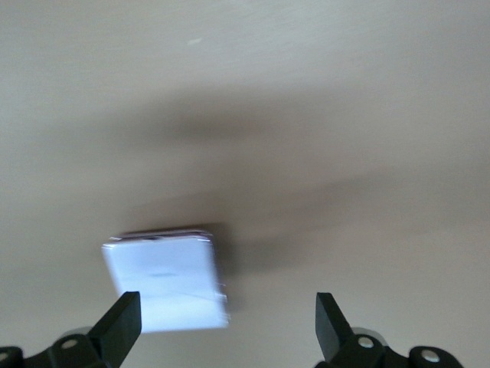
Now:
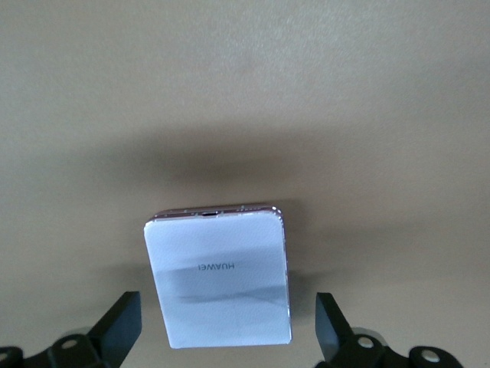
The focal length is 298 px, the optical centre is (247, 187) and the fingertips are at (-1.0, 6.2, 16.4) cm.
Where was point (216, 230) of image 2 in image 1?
[159, 250]
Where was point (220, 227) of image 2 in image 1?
[162, 248]
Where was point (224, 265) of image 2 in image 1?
[166, 274]
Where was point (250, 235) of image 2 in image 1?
[183, 253]
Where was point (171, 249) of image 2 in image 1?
[127, 263]
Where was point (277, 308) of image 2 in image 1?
[209, 302]
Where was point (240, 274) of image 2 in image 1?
[178, 279]
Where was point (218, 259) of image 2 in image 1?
[162, 270]
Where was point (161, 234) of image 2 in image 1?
[119, 253]
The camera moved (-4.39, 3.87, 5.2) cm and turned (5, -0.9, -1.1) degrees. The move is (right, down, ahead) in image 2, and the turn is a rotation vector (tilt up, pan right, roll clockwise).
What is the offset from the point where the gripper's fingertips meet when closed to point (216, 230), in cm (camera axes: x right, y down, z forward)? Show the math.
Match in image 1: (159, 250)
Lens distortion: small
Corrected for the turn = (159, 250) rotated by (-5, 0.9, 1.1) degrees = (161, 276)
Parallax in x = 161 − 216 = -55 px
Pixels from centre = 161 − 247 = -86 px
Depth = (focal length × move right − pixels from centre × move ahead) / parallax = (298 × (-4.39) − (-86) × 5.2) / (-55) = (-1308.22 − (-447.2)) / (-55) = -861.02 / (-55) = 15.7 cm
Right of the camera = (x − centre x) × depth / focal length = (216 − 247) × 15.7 / 298 = -1.6 cm
Down from the camera = (y − centre y) × depth / focal length = (230 − 187) × 15.7 / 298 = 2.3 cm
Offset = (right, down, depth) − fingertips = (-1.6, 2.3, 15.7) − (-1.0, 6.2, 16.4) = (-0.6, -3.9, -0.7) cm
Would the fingertips close on that exact spot? no
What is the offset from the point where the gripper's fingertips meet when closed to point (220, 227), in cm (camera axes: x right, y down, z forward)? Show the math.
Match in image 1: (162, 248)
Lens distortion: small
Corrected for the turn = (162, 248) rotated by (-5, 0.9, 1.1) degrees = (164, 274)
Parallax in x = 164 − 220 = -56 px
Pixels from centre = 164 − 247 = -83 px
Depth = (focal length × move right − pixels from centre × move ahead) / parallax = (298 × (-4.39) − (-83) × 5.2) / (-56) = (-1308.22 − (-431.6)) / (-56) = -876.62 / (-56) = 15.7 cm
Right of the camera = (x − centre x) × depth / focal length = (220 − 247) × 15.7 / 298 = -1.4 cm
Down from the camera = (y − centre y) × depth / focal length = (227 − 187) × 15.7 / 298 = 2.1 cm
Offset = (right, down, depth) − fingertips = (-1.4, 2.1, 15.7) − (-1.0, 6.2, 16.4) = (-0.4, -4.1, -0.7) cm
Would the fingertips close on that exact spot? no
